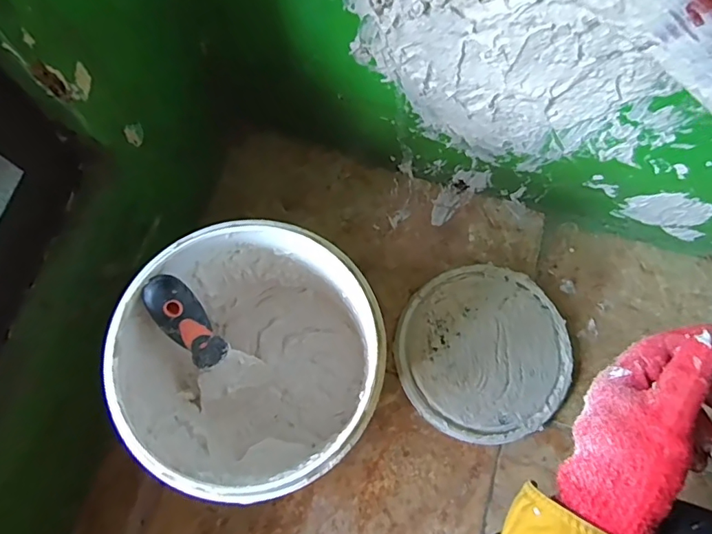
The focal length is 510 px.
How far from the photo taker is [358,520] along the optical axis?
1.592ft

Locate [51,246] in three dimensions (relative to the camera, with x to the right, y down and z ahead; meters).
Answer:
(-0.220, -0.015, 0.365)

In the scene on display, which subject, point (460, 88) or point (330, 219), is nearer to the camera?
point (460, 88)

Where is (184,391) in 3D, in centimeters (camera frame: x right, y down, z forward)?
(-15.7, 11.4, 46.2)

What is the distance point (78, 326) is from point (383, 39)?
335 mm

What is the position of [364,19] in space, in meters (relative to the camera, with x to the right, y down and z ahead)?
(0.007, -0.195, 0.400)

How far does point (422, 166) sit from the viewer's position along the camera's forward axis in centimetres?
57.3

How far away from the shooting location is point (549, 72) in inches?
15.50

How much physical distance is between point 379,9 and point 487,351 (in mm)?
333

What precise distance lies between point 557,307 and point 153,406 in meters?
0.407

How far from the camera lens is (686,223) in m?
0.525

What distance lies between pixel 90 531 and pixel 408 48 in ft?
1.703

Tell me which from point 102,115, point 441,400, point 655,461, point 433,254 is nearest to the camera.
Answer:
point 655,461

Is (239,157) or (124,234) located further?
(239,157)

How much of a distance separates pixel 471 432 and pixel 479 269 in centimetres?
16.7

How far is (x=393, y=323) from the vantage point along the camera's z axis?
1.751 feet

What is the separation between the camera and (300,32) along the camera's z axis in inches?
17.53

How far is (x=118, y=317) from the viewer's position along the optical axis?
0.339 metres

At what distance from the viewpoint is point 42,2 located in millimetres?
276

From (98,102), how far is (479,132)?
1.081ft

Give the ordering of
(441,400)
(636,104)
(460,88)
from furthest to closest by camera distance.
(441,400) → (460,88) → (636,104)

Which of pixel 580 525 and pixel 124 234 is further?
pixel 124 234

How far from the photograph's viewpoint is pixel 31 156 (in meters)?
0.328
